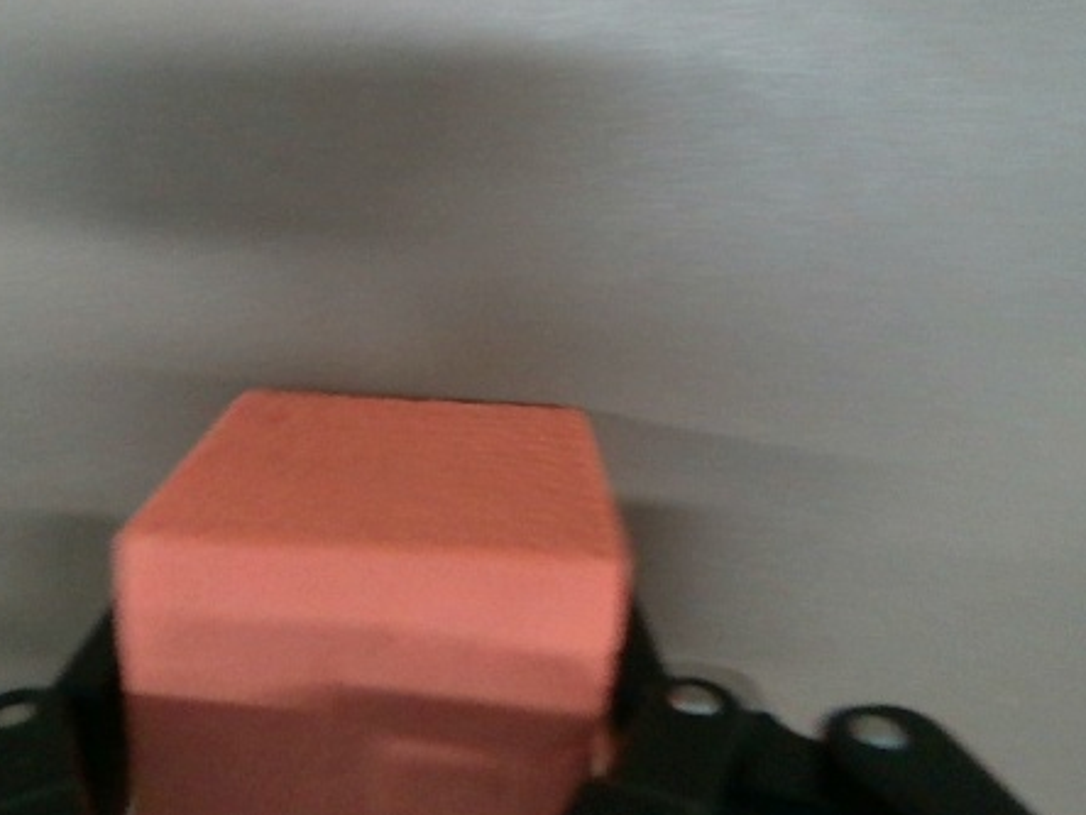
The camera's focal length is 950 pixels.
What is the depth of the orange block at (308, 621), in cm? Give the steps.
True size ~ 6.2 cm
Edges: (118, 621), (622, 621)
Size in the image = 622 - 118 = 504 px
Distance from the camera = focal length * true size / size in the image = 950 * 6.2 / 504 = 11.7 cm
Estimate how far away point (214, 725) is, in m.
0.12
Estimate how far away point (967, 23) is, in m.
0.15
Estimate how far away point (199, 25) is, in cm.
15.7
